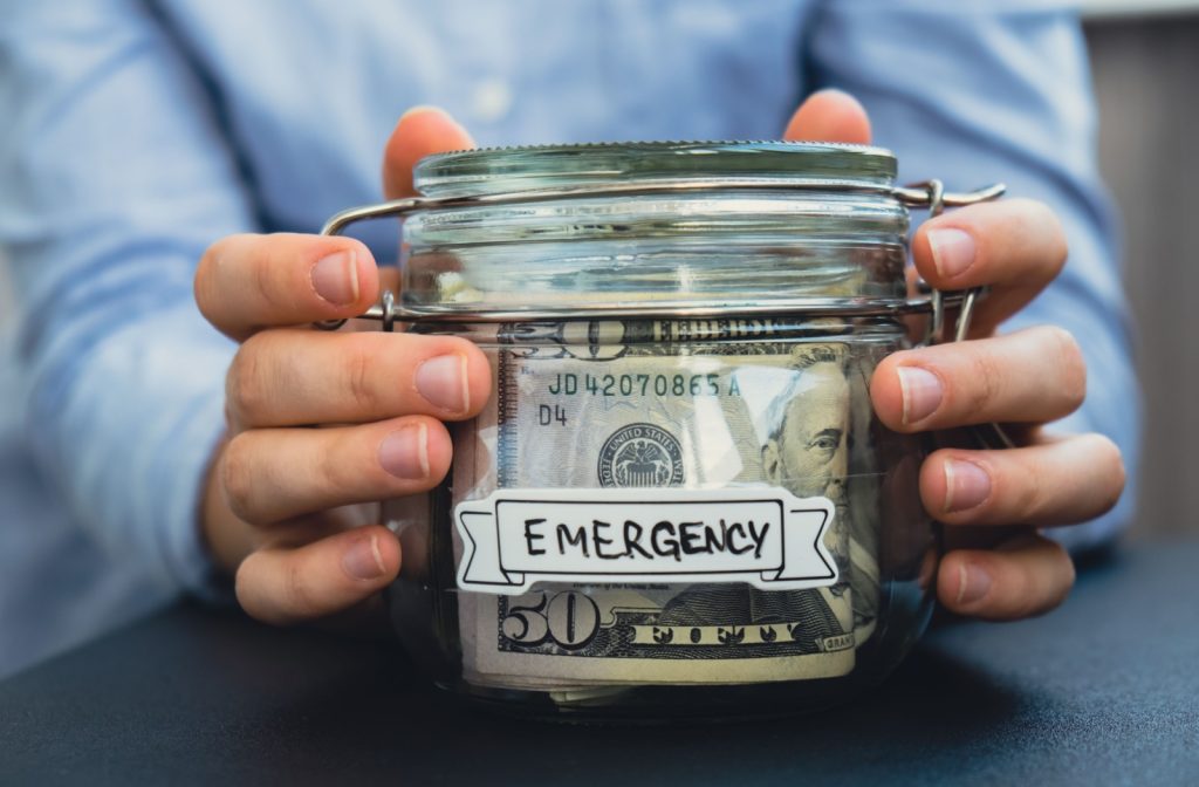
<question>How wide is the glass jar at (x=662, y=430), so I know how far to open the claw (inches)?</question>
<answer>about 3.9 in</answer>
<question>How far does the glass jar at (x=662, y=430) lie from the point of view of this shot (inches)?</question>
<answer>about 11.8 in</answer>
